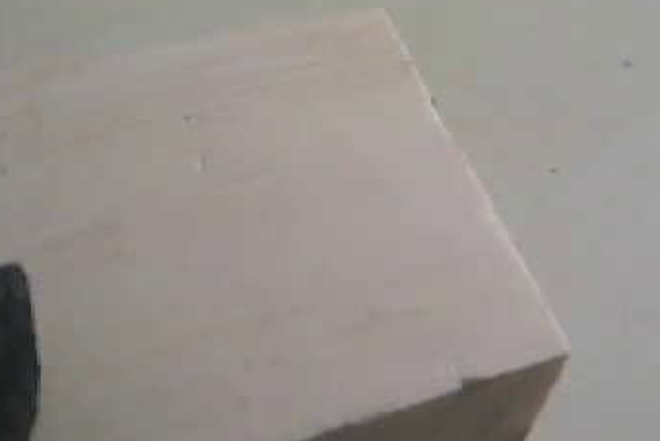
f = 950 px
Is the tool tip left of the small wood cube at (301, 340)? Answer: no
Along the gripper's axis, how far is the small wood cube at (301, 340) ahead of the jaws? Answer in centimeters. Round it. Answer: Something like 1 centimeter.
